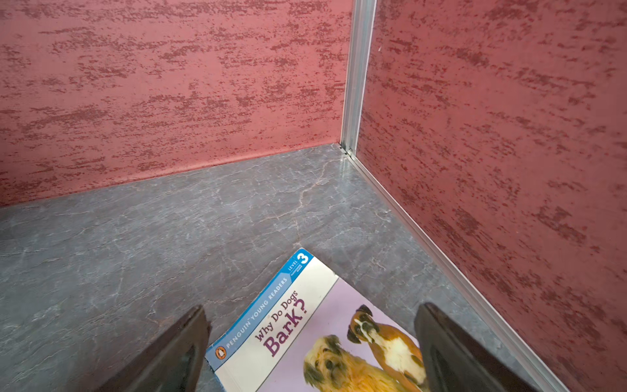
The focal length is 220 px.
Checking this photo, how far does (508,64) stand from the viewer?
0.239 meters

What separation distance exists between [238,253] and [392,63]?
0.407 m

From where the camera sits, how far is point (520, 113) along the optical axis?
0.780ft

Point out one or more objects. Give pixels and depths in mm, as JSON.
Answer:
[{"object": "dog book", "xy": [305, 332], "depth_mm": 237}]

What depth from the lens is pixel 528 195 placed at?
0.245 m

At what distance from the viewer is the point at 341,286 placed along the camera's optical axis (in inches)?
10.35

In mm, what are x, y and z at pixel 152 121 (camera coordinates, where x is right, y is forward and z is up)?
(-303, 424, 127)

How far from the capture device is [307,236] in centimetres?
34.6

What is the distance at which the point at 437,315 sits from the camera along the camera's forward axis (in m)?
0.082

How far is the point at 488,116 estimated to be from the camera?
0.881ft

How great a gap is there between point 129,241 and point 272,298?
25.2cm

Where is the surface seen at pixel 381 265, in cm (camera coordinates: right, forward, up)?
(10.1, 30.8, -9.6)

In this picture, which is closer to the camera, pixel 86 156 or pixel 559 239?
pixel 559 239

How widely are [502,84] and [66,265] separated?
0.603 meters

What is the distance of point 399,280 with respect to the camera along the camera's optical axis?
0.293 m

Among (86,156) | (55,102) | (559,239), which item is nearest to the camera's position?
(559,239)

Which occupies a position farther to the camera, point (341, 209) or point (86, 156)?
point (86, 156)

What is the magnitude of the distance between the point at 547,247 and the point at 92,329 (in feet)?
1.683
